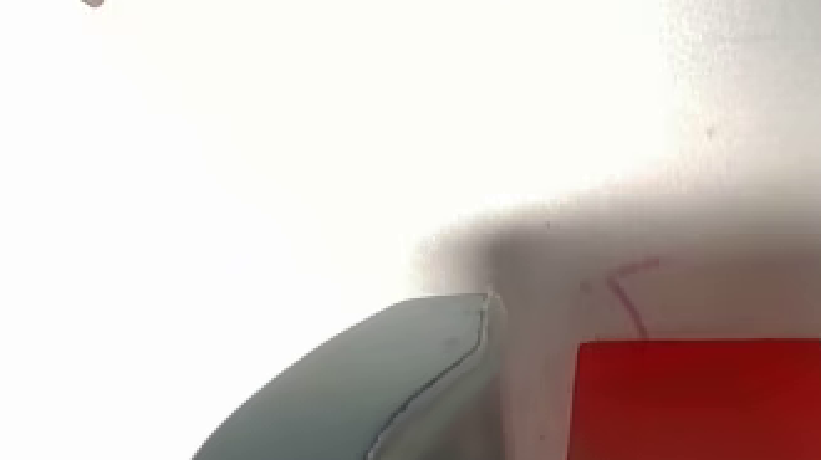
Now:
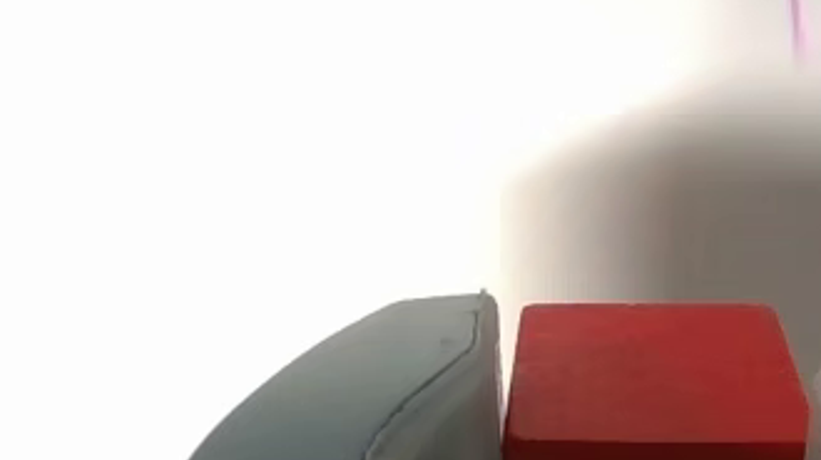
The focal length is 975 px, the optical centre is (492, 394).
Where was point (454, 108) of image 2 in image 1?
out of view
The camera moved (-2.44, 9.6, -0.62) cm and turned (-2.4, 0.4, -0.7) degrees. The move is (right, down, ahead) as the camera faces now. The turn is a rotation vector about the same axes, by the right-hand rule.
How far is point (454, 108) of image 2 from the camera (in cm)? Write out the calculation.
Match in image 1: out of view, so can't triangulate
Estimated depth ≈ 20.5 cm
